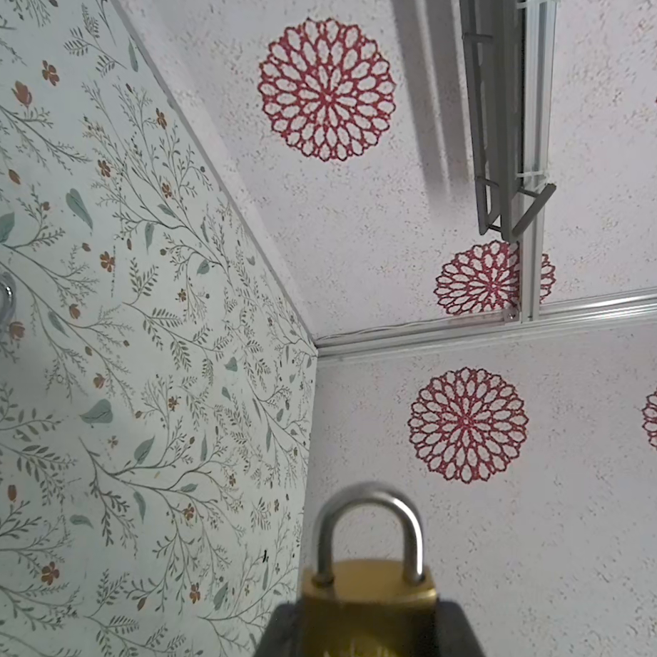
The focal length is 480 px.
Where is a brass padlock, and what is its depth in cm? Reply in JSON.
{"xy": [367, 598], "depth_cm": 8.3}
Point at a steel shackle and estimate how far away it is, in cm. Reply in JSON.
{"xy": [400, 509], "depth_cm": 8.8}
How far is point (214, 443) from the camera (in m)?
0.557
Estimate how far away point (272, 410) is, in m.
0.715
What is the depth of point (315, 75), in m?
0.581
